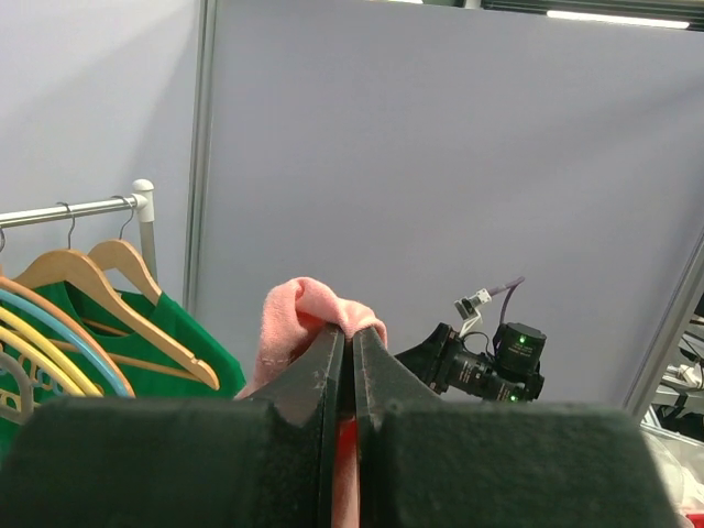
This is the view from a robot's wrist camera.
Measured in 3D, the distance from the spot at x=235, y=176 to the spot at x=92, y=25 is 386 millimeters.
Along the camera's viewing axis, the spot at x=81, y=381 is 443 millimeters out.
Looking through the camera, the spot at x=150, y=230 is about 670 millimeters away.
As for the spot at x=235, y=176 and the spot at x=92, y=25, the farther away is the spot at x=235, y=176.
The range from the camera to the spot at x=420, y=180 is 852 millimeters.
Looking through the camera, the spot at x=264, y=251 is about 1028 millimeters away.
